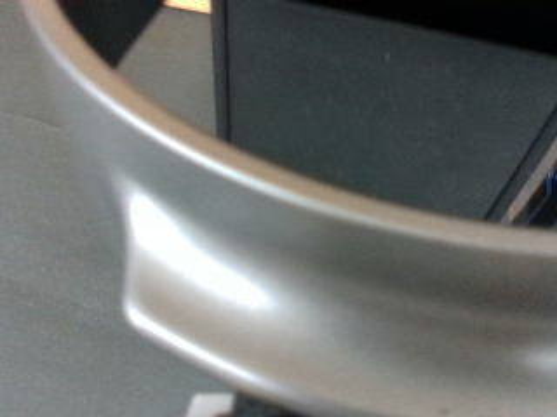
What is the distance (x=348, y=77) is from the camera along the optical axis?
0.593 ft

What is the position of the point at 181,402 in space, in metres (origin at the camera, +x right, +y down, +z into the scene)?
(-0.061, 0.112, 0.308)

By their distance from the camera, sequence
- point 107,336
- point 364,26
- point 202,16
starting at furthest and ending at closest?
1. point 202,16
2. point 107,336
3. point 364,26

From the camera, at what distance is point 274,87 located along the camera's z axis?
0.630 feet

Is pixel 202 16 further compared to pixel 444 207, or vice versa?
pixel 202 16

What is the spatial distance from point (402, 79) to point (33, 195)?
0.30 metres

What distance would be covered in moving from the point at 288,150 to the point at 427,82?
0.209 feet

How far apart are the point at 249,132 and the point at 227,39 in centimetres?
4.4

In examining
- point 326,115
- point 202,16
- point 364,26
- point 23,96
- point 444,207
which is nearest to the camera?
point 364,26

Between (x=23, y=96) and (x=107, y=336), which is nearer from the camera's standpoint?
(x=107, y=336)

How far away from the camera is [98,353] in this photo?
325 mm

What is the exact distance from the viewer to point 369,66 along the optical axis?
17.6 cm

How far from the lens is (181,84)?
472mm

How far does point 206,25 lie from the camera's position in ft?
1.73

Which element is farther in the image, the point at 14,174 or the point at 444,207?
the point at 14,174

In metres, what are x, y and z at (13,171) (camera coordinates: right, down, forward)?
(-0.201, -0.027, 0.393)

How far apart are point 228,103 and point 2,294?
0.23 meters

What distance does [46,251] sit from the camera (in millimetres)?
361

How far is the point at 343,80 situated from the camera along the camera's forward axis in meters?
0.18

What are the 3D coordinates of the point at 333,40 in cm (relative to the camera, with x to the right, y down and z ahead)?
(1.5, -5.4, 17.1)

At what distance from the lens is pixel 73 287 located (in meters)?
0.35

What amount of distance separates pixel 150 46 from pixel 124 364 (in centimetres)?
30.5
